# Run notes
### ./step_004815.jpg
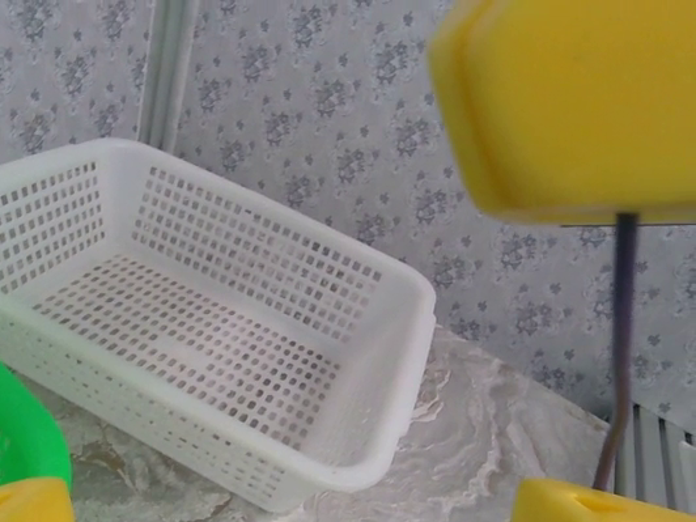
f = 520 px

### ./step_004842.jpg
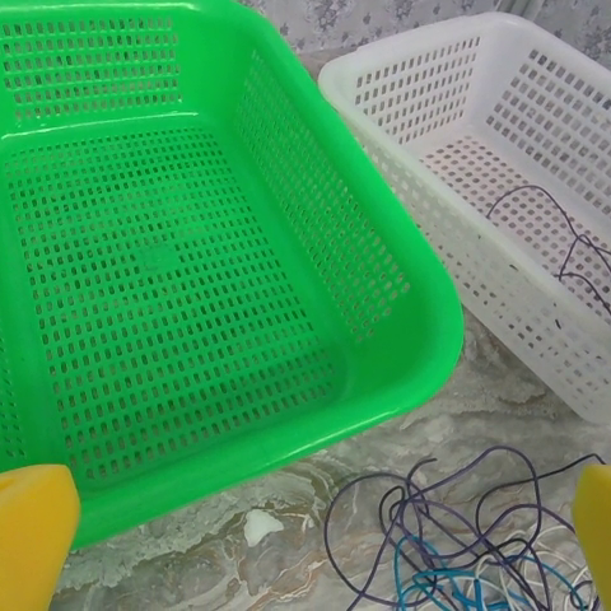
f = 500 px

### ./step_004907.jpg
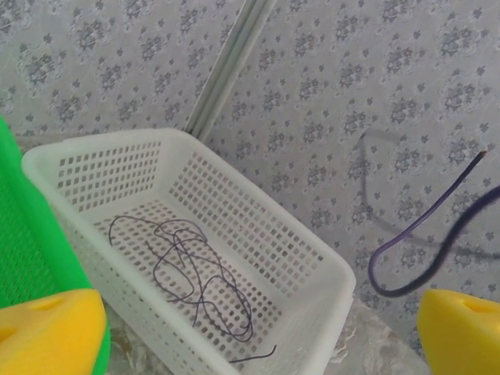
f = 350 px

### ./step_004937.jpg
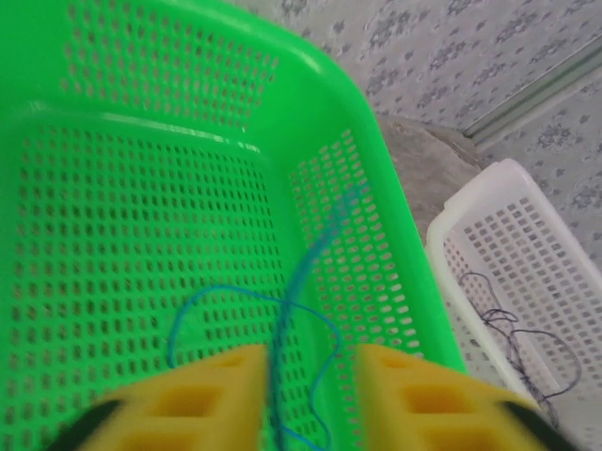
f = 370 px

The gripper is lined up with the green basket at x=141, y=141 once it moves 5 inches to the left and 0 inches up.
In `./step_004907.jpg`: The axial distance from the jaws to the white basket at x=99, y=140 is 13 inches.
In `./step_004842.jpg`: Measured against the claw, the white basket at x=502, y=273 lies right.
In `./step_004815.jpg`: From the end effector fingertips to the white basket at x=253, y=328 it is 16 inches.
